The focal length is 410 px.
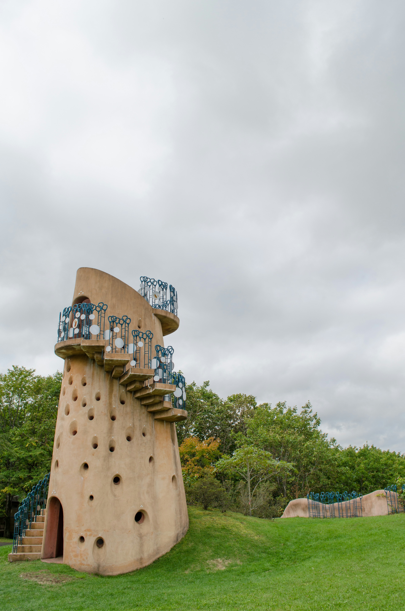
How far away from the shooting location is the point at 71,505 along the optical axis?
49.1 ft

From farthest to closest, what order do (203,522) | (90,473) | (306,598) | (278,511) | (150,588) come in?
(278,511)
(203,522)
(90,473)
(150,588)
(306,598)

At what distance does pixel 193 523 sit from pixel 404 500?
1138 centimetres

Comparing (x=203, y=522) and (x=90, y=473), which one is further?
(x=203, y=522)

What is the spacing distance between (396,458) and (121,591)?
3874cm

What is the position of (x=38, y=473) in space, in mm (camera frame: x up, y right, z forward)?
(-11936, -11674, 29094)

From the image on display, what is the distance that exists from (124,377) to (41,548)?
24.7ft

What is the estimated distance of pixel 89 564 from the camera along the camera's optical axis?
14203mm

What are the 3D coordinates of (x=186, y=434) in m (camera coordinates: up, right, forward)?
(-12.16, -1.53, 38.62)

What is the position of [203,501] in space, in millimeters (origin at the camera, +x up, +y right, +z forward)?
(-10393, 31, 21672)

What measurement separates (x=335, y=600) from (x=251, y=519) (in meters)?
11.4

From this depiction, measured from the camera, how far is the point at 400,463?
3944cm

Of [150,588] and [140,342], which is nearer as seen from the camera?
[150,588]

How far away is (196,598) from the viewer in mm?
11367

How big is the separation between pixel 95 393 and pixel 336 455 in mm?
28447

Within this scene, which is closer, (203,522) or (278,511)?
(203,522)

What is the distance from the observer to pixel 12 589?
11734 mm

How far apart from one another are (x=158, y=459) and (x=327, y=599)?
27.9ft

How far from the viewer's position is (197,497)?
22.0m

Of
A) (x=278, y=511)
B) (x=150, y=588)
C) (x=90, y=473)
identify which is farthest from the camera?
(x=278, y=511)

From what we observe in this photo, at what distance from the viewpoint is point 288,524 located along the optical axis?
2131 centimetres

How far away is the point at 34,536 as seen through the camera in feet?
55.8

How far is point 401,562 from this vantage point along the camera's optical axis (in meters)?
13.1
